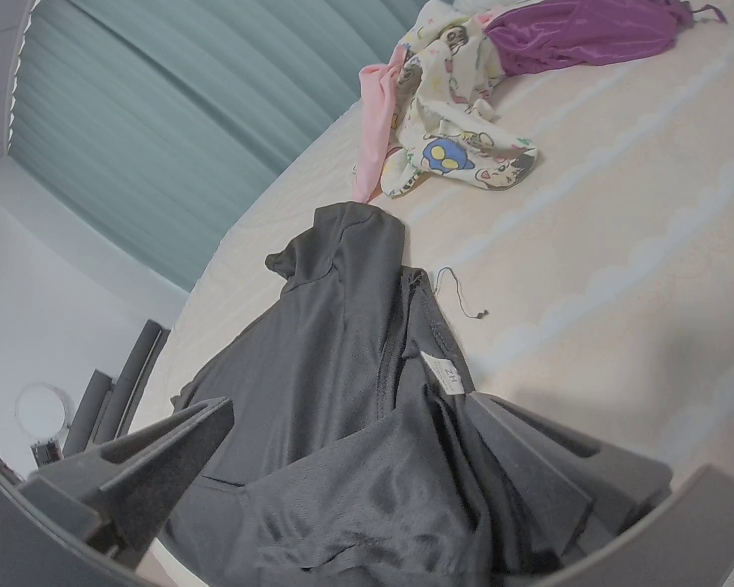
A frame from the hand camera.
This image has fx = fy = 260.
### The surface at 239,235: more than 50 centimeters from the lens or not?
Yes

### The surface at 120,357 is it farther from camera than the surface at 319,400?
Yes

### What depth does the camera see the surface at 239,126 at? Measure in cm.
124 centimeters

### How far from the camera would you say the surface at 411,51 is? Measure in cm.
21 centimeters

### Distance of the surface at 163,334 from camera < 400 centimeters?
Yes

### How far from the camera would you say the surface at 389,345 is? Measure in cm.
17 centimeters

